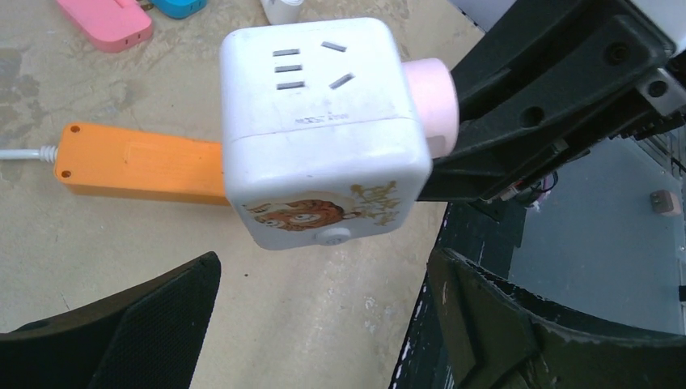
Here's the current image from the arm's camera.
To find the white cube adapter at column 327, row 156 in the image after spotting the orange power strip, should I look right or left? -> right
Measuring the orange power strip's sideways offset from the gripper along the camera's right-to-left axis, is it positive or negative? -> positive
Moving the pink adapter at column 112, row 20 the least distance sideways to touch a side border, which border, right or left, would it touch? -> left
Looking through the wrist camera, on which side of the gripper would you find the pink adapter at column 112, row 20: right or left? -> left
With only the camera's flash lighting them and equally reflective surfaces, which should I tell someone will look brighter, the orange power strip or the white cube adapter at column 327, row 156? -> the white cube adapter
